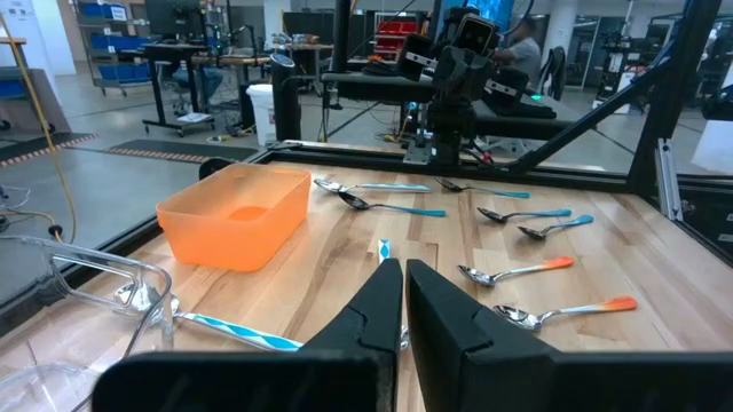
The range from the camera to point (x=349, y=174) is 73.3 centimeters.
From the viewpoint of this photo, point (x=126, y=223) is 233.9 centimeters away.
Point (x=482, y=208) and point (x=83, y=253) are 48.6 centimeters apart.
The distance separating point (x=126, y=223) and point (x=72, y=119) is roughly 340.6 centimeters.
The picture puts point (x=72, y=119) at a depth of 463.0 centimeters.
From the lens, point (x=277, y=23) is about 534.1 centimeters away.
